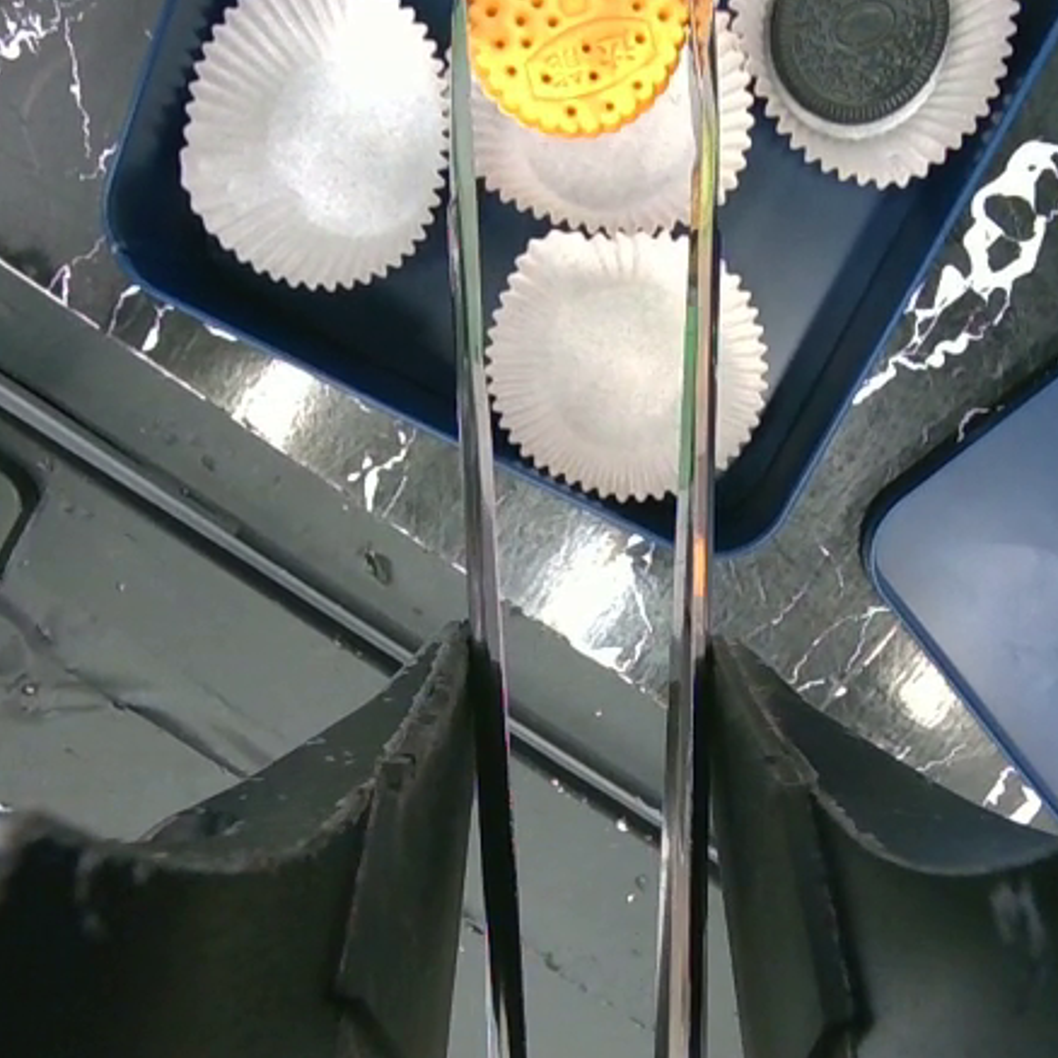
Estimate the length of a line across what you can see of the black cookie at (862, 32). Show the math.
Physical size ≈ 4.6 cm
Edge pixels: (771, 32), (948, 32)
Size in the image = 948 − 771 = 177 px
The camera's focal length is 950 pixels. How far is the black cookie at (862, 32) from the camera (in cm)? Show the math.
Depth = focal length × physical size / size in the image = 950 × 4.6 / 177 = 24.7 cm
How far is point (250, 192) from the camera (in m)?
0.262
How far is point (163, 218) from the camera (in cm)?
24.5
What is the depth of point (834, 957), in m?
0.067
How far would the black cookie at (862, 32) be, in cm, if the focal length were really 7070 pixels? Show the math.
Depth = focal length × physical size / size in the image = 7070 × 4.6 / 177 = 183.7 cm
